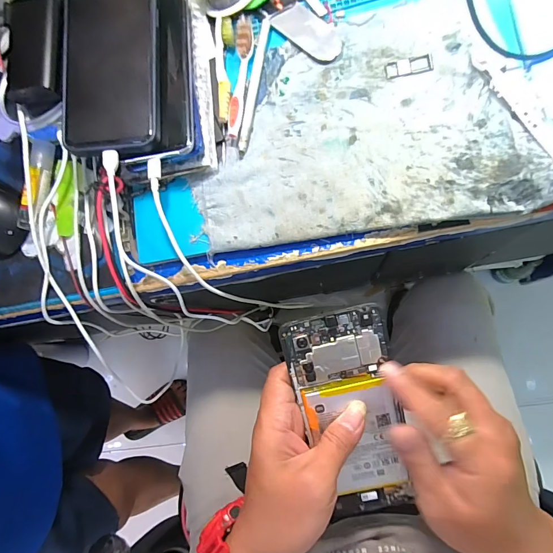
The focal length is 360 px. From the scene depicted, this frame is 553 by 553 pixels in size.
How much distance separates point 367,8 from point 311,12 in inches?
1.93

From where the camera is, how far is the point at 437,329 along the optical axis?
1.668 feet

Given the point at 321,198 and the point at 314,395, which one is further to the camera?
the point at 321,198

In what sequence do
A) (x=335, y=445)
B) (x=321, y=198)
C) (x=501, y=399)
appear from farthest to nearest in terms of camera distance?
1. (x=501, y=399)
2. (x=321, y=198)
3. (x=335, y=445)

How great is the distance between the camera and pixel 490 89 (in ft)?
1.009

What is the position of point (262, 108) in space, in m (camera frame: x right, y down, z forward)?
(-0.013, -0.152, 0.344)

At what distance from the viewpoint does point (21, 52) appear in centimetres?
33.7

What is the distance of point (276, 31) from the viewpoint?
35.0cm

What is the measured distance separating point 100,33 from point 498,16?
1.095ft

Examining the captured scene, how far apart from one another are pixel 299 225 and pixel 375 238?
6.5cm

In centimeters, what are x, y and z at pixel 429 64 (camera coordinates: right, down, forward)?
(13.0, -17.8, 32.5)

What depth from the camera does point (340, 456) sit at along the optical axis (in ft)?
0.787

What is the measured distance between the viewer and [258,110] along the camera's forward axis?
344 mm

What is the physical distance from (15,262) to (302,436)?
1.079ft

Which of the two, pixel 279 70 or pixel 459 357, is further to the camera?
pixel 459 357

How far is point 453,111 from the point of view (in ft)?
1.030

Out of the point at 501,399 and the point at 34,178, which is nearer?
the point at 34,178

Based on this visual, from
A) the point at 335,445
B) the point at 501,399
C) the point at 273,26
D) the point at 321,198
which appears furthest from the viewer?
the point at 501,399

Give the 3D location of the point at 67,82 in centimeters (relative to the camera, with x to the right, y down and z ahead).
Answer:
(-17.8, -16.4, 32.1)

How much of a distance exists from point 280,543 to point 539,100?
37.9cm

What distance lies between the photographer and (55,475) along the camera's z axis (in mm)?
473

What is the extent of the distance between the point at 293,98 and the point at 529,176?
20.3 cm

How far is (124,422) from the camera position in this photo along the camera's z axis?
3.424 feet
